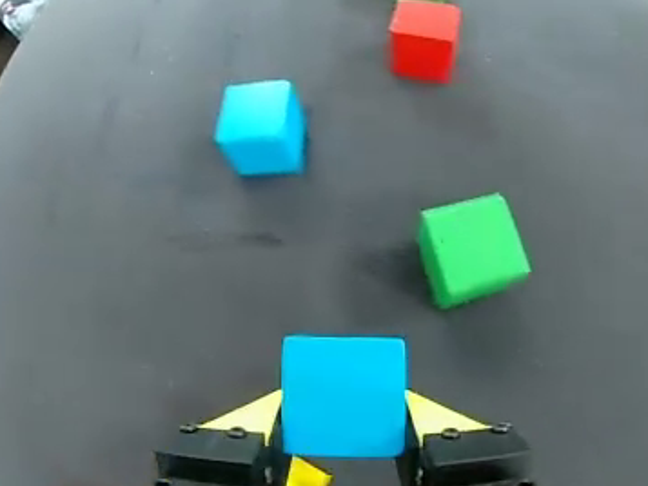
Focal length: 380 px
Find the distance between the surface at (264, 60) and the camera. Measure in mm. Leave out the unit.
200

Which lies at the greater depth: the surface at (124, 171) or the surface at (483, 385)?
surface at (124, 171)

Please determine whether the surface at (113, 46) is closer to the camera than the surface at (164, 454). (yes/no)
No.

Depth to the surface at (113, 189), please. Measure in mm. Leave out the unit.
189

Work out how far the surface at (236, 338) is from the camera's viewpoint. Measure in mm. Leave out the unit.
154

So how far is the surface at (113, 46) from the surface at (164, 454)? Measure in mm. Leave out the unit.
292

